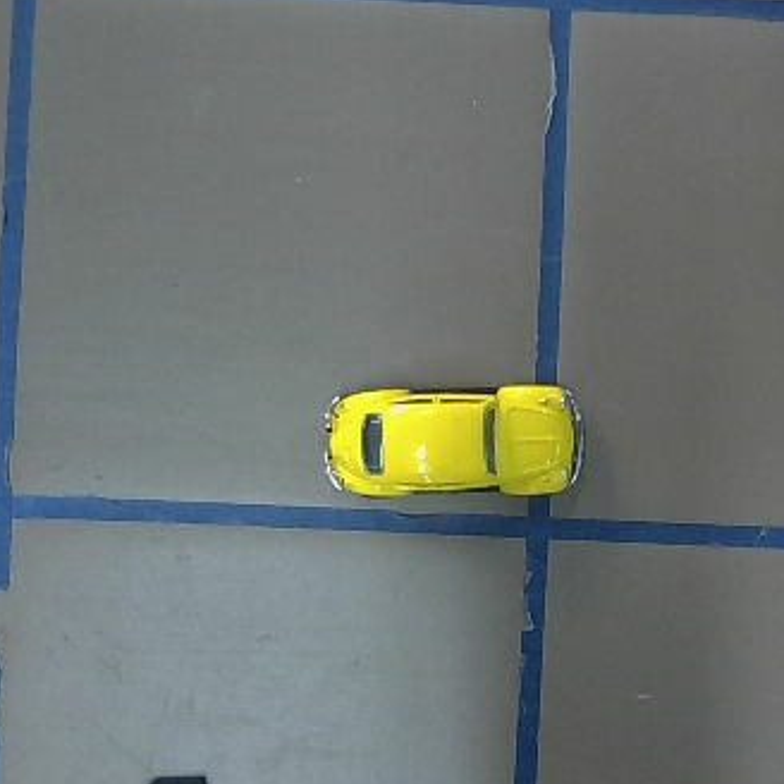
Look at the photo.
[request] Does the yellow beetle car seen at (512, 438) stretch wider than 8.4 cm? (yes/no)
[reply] no
